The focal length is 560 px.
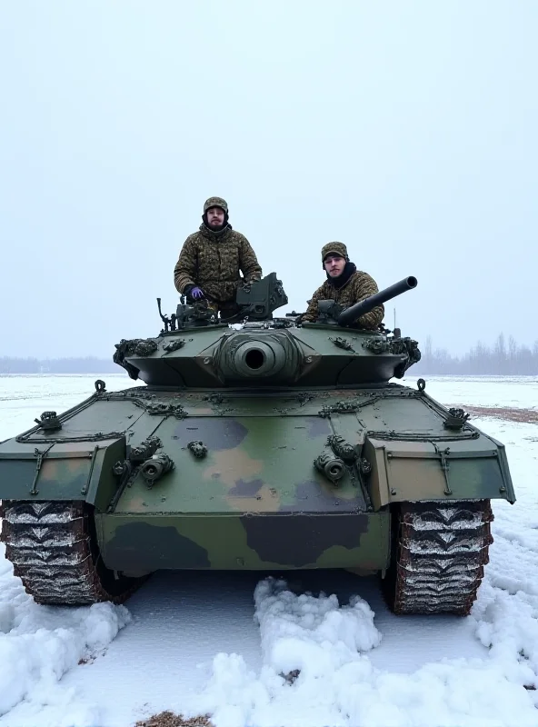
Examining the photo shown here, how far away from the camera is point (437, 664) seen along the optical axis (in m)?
4.07

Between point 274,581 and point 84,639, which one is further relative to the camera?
point 274,581

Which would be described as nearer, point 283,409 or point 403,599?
point 403,599

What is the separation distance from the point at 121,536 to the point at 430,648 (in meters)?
2.62

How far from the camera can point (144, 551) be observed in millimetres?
4559

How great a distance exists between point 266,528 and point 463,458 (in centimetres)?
163

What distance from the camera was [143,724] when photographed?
11.8 feet

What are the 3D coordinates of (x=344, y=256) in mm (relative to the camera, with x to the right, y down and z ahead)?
(1033, -1453, 7684)

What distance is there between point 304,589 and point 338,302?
12.5ft

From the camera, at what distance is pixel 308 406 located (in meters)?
5.66

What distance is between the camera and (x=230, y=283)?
27.1ft

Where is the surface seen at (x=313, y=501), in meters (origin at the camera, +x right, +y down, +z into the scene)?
(0.36, 1.11, 4.53)

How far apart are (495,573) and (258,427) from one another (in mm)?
2935

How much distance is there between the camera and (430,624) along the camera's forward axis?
4.89m

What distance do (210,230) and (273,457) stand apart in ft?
14.2

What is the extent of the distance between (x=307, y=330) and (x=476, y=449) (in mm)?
2481

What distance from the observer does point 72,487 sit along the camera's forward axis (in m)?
4.41

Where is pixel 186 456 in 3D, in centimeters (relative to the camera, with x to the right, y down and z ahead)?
(-73, 83, 504)

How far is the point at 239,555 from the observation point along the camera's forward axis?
178 inches

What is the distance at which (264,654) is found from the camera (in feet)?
14.1

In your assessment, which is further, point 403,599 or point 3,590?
point 3,590
